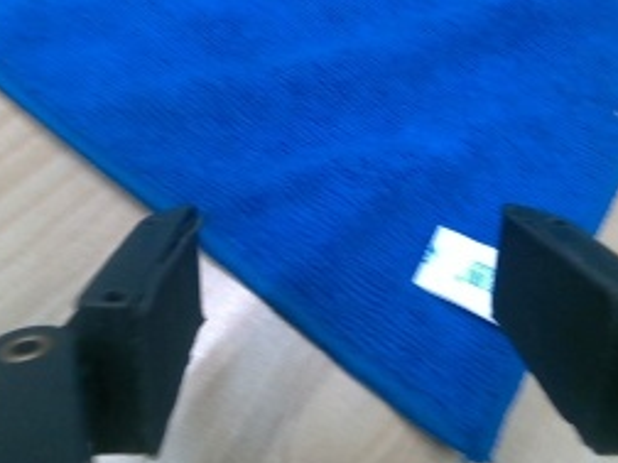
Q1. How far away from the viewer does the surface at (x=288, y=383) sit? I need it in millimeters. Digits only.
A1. 136

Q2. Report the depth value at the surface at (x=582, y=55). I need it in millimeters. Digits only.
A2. 206

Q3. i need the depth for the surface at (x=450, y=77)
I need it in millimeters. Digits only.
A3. 191

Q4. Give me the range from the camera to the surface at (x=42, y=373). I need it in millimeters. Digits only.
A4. 60

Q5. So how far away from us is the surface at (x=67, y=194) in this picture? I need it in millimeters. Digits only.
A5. 152

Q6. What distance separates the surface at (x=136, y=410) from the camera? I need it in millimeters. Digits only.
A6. 70

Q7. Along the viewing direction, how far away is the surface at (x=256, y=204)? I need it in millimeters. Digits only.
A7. 156

